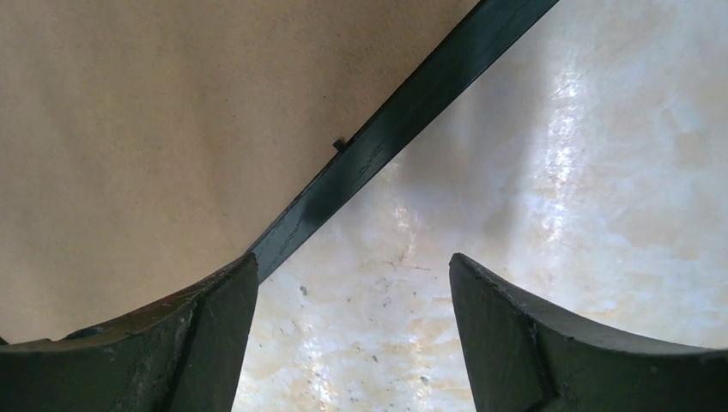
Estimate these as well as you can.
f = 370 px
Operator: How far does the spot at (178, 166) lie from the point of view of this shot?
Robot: 17.8 centimeters
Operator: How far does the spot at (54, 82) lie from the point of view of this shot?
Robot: 17.8 centimeters
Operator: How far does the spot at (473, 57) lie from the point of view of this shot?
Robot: 13.1 centimeters
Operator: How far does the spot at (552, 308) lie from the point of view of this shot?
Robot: 9.0 centimeters
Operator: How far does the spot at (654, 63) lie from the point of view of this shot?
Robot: 12.1 centimeters
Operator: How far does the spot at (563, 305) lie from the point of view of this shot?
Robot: 16.5 centimeters
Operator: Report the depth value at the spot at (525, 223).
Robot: 15.4 centimeters
